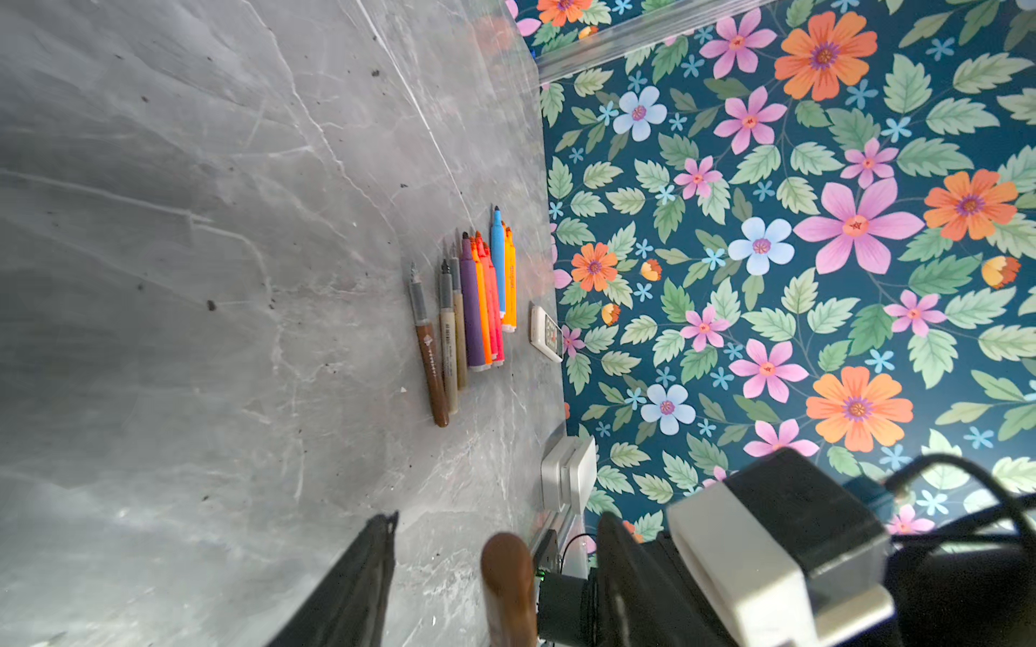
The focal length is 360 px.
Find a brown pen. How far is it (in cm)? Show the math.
Location: (426, 335)
Edges: (411, 265), (443, 426)
Apparent span = sqrt((443 - 411)^2 + (426 - 265)^2) = 164 px
True span ≈ 12.1 cm
Depth = focal length * true span / apparent span = 360 * 12.1 / 164 = 26.6 cm
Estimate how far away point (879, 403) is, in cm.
54.1
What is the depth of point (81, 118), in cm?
11.9
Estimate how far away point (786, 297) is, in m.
0.584
